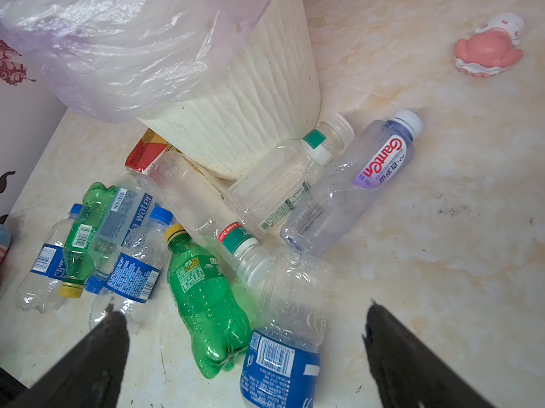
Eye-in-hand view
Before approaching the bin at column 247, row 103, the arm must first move 0 cm left and 2 cm up.
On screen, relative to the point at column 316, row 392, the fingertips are higher.
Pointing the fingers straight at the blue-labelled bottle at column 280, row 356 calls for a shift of 3 cm right and 14 cm down.
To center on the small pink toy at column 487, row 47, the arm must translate right.
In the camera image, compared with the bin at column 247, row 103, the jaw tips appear lower.
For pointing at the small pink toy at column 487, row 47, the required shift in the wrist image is up.
